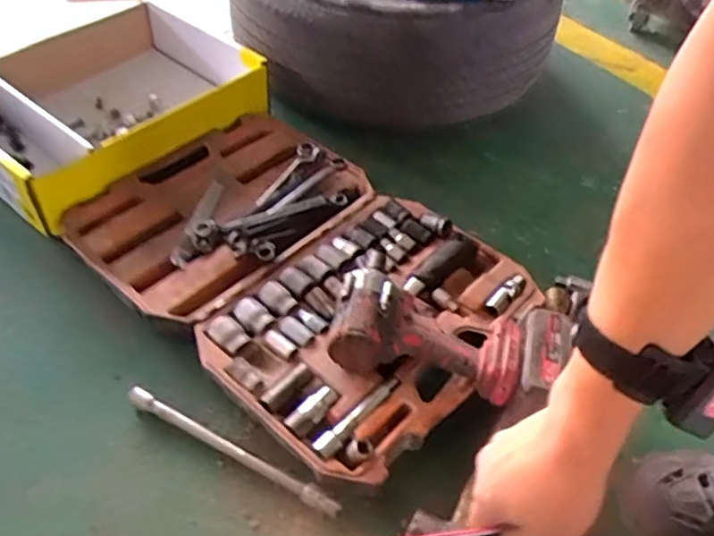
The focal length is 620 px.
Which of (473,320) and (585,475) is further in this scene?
(473,320)

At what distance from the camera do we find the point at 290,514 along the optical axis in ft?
2.110

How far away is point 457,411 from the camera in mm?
691

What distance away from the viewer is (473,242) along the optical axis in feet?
2.824

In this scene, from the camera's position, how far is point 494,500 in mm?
417

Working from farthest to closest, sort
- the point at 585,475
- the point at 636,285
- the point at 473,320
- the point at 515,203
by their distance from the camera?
the point at 515,203, the point at 473,320, the point at 585,475, the point at 636,285

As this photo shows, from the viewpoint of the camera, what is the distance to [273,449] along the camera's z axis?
684 millimetres

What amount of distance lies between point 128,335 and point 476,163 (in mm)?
610

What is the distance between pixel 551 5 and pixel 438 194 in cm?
41.9

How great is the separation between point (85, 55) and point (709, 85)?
1.024 meters

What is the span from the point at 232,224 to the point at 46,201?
251mm

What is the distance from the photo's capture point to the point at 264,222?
85.3 centimetres

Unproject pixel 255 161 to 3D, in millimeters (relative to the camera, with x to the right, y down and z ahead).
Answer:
(-158, -165, 965)

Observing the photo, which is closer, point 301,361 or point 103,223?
point 301,361

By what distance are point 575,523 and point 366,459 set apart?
271 millimetres

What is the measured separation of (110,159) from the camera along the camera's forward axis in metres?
0.862

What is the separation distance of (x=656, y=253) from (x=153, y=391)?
0.578 meters

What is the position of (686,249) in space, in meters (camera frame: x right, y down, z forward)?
(0.162, -0.009, 0.304)

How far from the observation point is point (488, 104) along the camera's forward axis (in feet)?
3.605

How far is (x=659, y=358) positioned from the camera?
1.112 feet

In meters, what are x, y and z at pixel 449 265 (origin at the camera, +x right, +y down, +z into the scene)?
(0.122, -0.004, 0.823)

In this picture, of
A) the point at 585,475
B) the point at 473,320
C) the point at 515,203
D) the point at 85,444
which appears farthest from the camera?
the point at 515,203

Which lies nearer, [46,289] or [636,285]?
[636,285]
